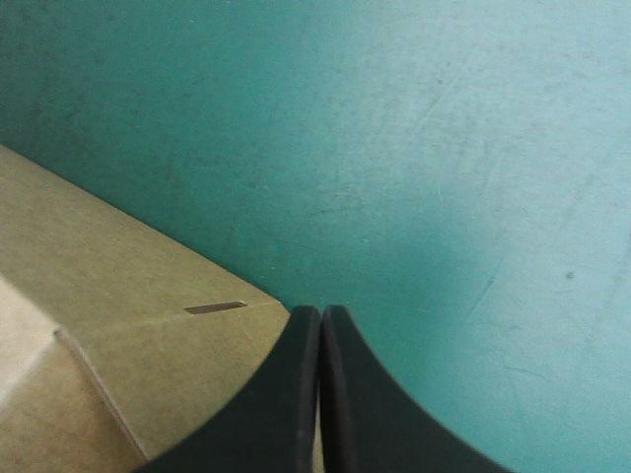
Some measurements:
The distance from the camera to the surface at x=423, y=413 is 7.6 cm.
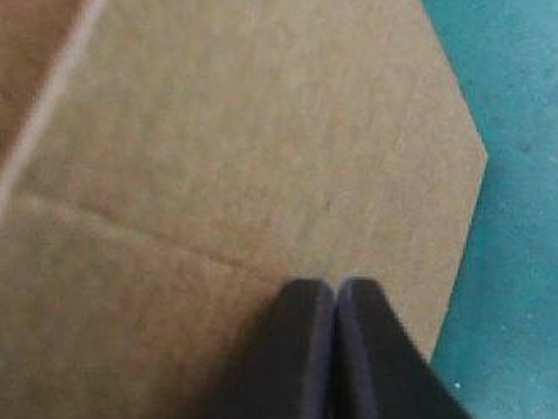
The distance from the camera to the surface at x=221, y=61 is 9.1 cm.
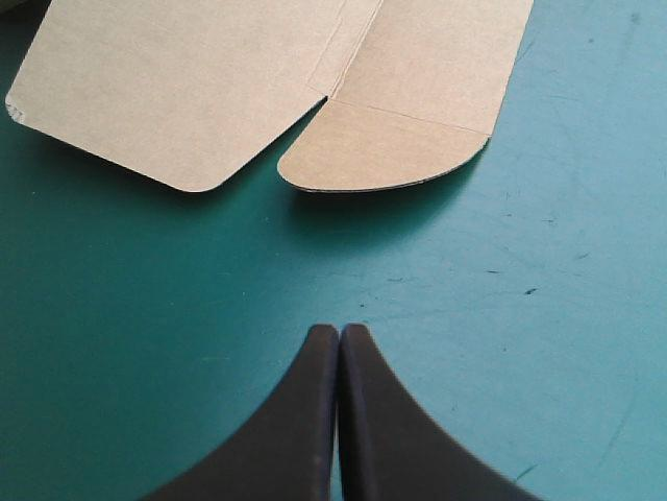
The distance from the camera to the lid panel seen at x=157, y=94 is 29.5 cm.
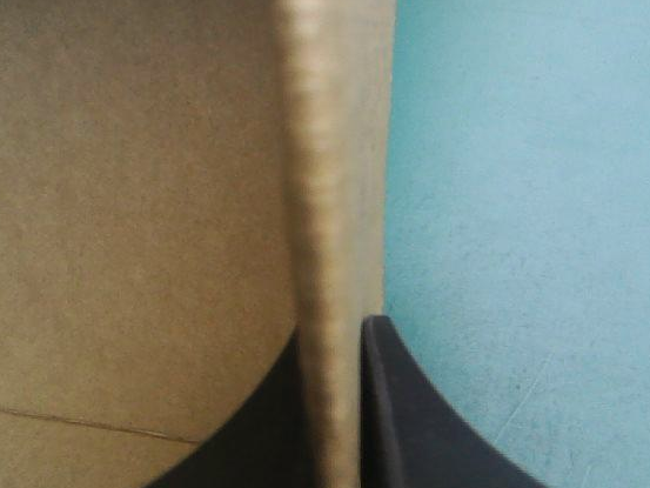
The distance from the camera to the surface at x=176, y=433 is 19.6 cm.
